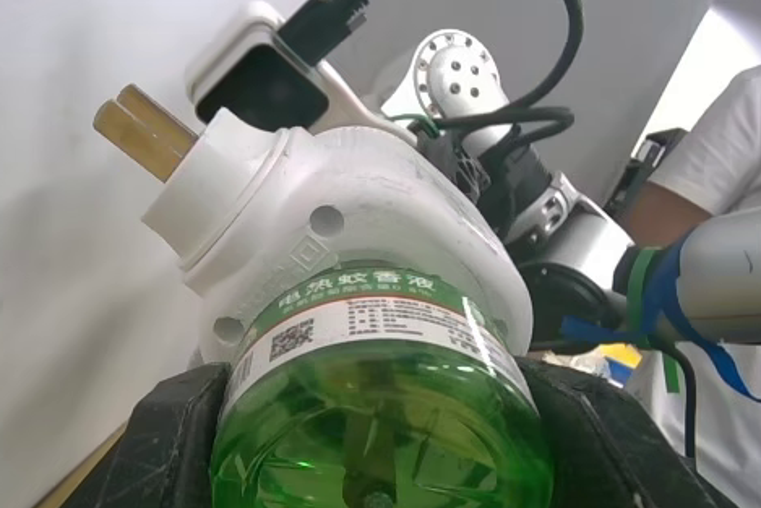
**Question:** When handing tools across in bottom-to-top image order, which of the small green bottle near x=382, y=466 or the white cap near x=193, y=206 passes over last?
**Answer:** the white cap

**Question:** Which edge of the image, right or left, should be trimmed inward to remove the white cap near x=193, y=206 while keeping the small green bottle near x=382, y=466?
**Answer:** left

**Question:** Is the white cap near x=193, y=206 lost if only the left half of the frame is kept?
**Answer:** no

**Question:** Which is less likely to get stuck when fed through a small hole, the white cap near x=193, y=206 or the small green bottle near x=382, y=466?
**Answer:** the white cap

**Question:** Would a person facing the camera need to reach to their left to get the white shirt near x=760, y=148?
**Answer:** yes

